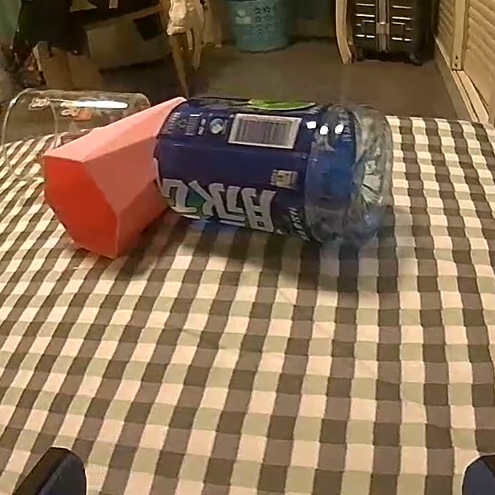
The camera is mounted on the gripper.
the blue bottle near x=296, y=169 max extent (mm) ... 117
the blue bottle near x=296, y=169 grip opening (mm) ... 63
